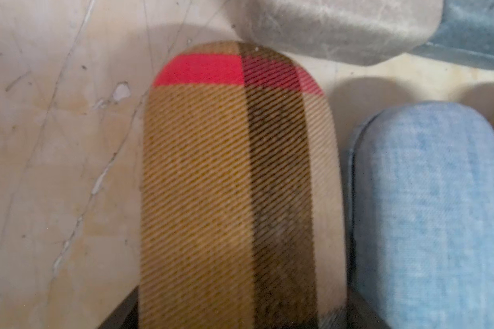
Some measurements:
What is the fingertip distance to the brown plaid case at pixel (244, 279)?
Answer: 3.5 centimeters
